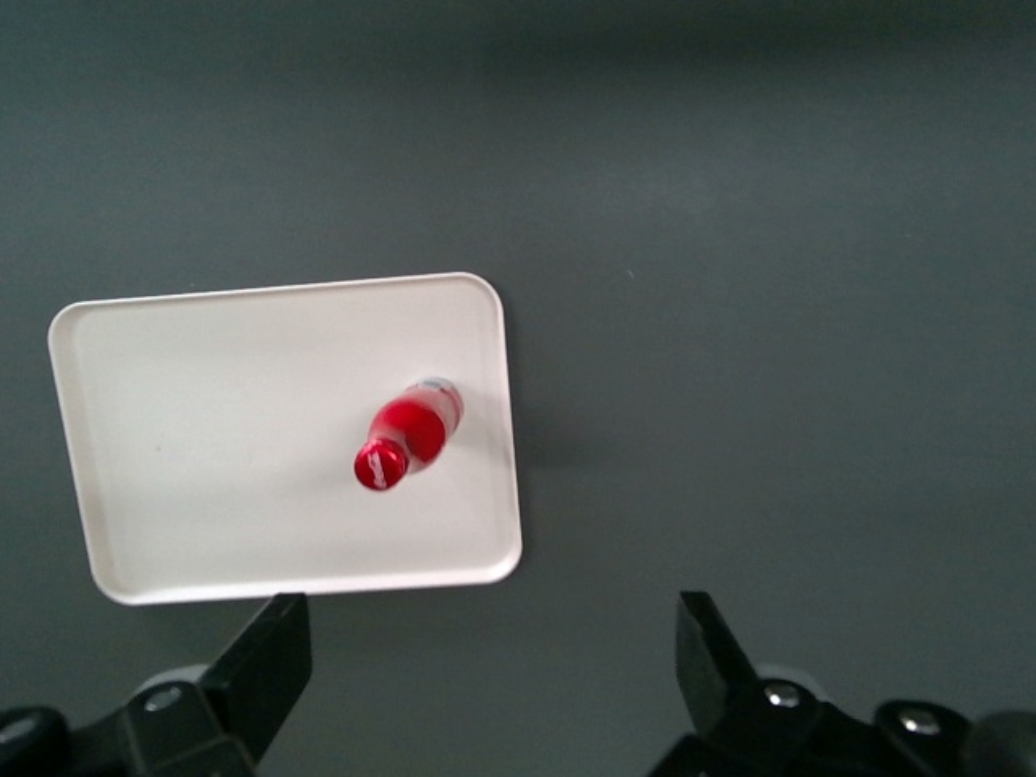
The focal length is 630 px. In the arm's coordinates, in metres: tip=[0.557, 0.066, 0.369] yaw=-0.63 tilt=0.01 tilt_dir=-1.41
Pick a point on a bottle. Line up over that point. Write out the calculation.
Bottle: pixel (411, 429)
Going straight down, the gripper lands at: (513, 392)
Offset right in the picture ~ -0.061 m
Offset up in the picture ~ -0.003 m
Picture right, in the arm's axes = (cos(yaw), sin(yaw)) = (cos(-0.63), sin(-0.63)) = (0.808, -0.589)
Picture up, in the arm's axes = (-sin(yaw), cos(yaw)) = (0.589, 0.808)
Move = offset right * picture right + offset up * picture up = -0.061 * (0.808, -0.589) + (-0.003) * (0.589, 0.808) = (-0.051, 0.034) m
Goal = tip + move = (0.557, 0.066) + (-0.051, 0.034) = (0.506, 0.100) m
Length of the move = sqrt((-0.051)**2 + 0.034**2) = 0.061 m
Lined up to begin with (within 0.02 m)? 0.061 >= 0.02, so no
